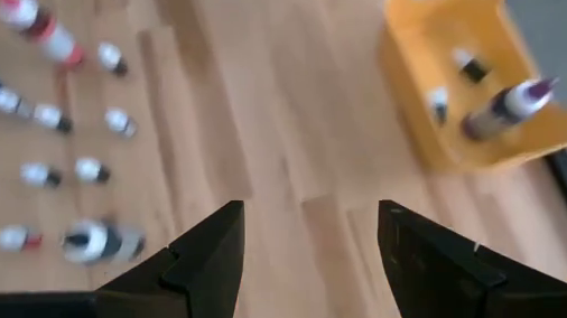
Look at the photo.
[request] Is the breadth of the bottle at x=519, y=101 smaller than 70 mm? Return a boolean.
[reply] True
[request] please estimate depth for the bottle at x=519, y=101
[reply] Around 318 mm
[request] Can you tell how far the yellow bin is from the camera?
[reply] Around 422 mm
